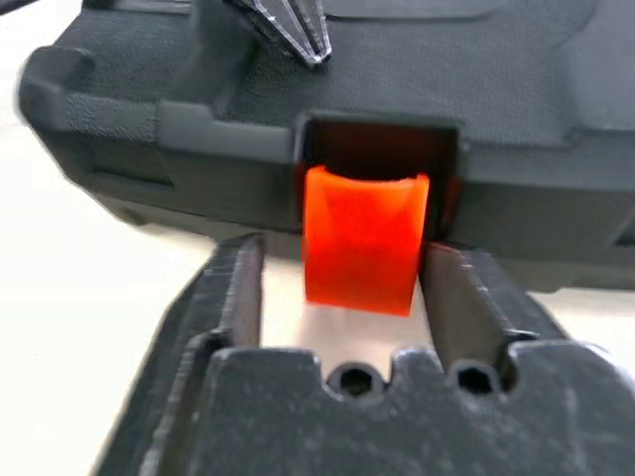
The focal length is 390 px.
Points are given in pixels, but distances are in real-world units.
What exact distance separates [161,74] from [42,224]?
10.0cm

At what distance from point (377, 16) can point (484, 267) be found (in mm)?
87

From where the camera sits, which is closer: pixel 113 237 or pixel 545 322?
pixel 545 322

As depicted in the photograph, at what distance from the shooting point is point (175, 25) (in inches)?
5.17

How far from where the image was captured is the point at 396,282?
97mm

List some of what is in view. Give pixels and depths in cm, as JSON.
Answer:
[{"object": "latch", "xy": [363, 238], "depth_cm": 9.5}]

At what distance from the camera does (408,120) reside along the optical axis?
9.3 cm

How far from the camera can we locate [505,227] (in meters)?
0.097

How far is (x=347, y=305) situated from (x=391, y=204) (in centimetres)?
3.1

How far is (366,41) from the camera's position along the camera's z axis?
0.117m

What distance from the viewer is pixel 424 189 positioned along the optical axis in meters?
0.089

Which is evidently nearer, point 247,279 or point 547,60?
point 247,279

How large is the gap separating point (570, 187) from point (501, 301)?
1.41 inches

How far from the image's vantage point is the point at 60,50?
0.407 feet

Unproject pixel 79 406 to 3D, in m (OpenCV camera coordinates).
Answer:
(-0.076, 0.056, 0.127)

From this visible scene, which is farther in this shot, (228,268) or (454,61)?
(454,61)

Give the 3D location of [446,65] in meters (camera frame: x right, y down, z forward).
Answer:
(0.036, -0.046, 0.106)

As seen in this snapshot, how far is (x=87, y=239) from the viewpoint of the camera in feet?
0.538
